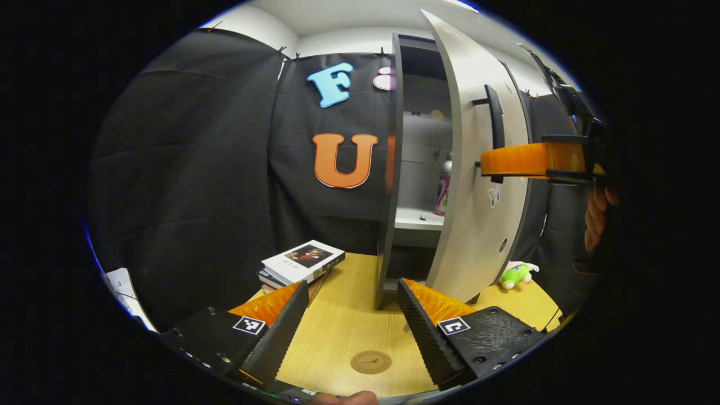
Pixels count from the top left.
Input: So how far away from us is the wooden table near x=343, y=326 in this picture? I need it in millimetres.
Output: 378
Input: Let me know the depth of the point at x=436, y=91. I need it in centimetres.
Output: 52.2
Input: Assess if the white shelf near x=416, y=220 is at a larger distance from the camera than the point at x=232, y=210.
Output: no
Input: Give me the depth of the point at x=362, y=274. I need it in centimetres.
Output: 65.5
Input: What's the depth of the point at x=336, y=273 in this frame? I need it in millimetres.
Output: 651
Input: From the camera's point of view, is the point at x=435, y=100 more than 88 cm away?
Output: no
